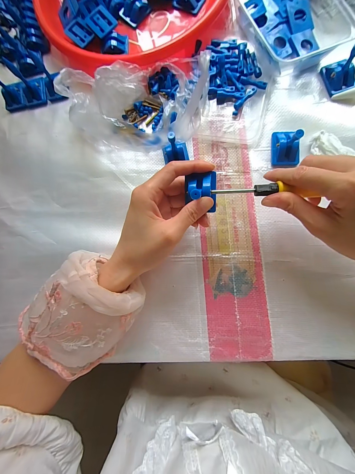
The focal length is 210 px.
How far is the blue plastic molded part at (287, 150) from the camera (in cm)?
26.7
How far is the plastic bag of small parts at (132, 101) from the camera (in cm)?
27.4
